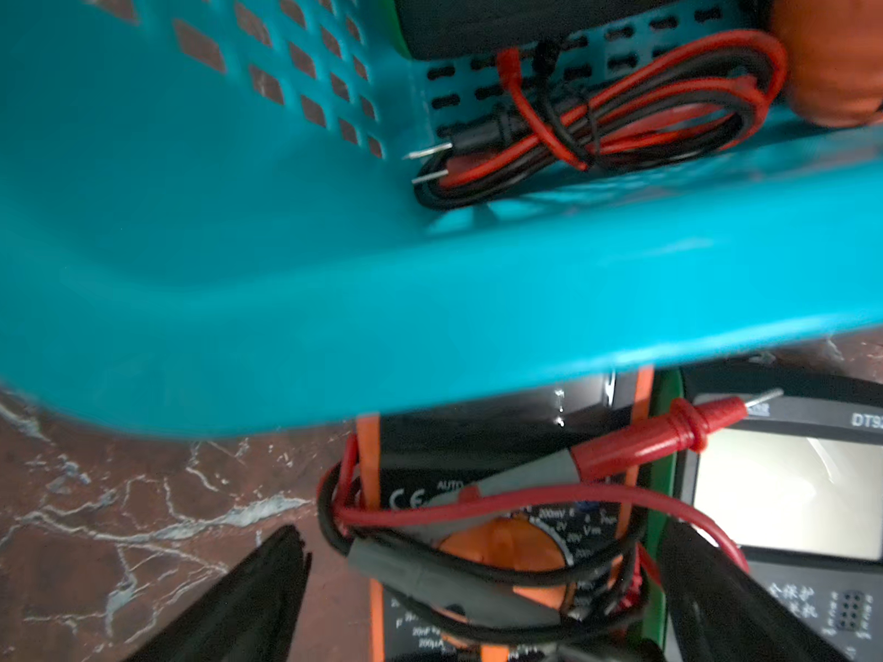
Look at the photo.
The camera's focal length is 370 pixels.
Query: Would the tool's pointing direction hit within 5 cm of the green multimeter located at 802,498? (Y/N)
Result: N
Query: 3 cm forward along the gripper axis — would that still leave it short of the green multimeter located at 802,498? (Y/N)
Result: N
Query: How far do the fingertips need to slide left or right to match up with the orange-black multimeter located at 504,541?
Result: Right: 0.6 cm
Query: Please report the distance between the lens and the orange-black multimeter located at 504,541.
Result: 10.1 cm
